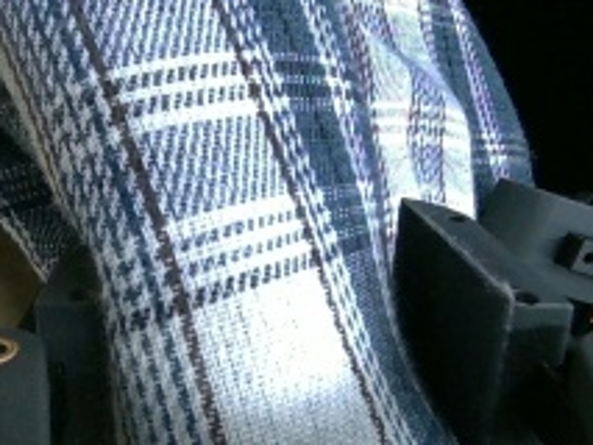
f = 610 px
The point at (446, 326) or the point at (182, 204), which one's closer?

The closer one is the point at (182, 204).

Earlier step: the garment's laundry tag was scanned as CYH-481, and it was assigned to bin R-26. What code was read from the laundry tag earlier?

The laundry tag was scanned as CYH-481.

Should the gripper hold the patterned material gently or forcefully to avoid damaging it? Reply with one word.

Gently

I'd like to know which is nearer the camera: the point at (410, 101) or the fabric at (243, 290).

The fabric at (243, 290) is closest.

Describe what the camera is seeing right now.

A piece of plaid fabric in blue, white and dark tones fills most of the view, with folds running through it. Black gripper parts are visible at the lower left and on the right. The upper right corner is very dark.

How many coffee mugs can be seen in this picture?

There are no coffee mugs in view.

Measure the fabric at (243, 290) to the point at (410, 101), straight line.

Approximately 6.6 cm.

